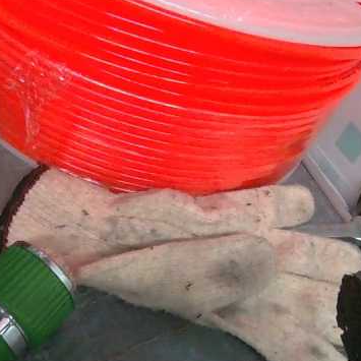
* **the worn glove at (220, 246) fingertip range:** 113 mm
